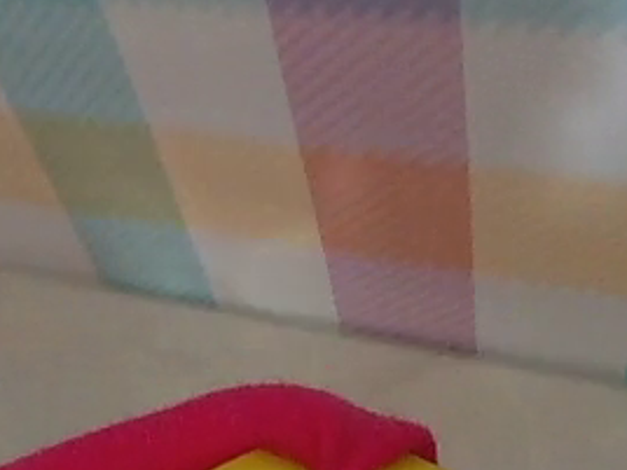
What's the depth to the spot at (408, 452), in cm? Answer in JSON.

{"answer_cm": 8.7}

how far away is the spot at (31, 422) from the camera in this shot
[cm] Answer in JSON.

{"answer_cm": 58.7}

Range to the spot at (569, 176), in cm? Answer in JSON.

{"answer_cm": 42.9}

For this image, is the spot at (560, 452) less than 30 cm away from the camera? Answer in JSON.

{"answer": false}

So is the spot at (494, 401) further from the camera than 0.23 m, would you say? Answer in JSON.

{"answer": true}

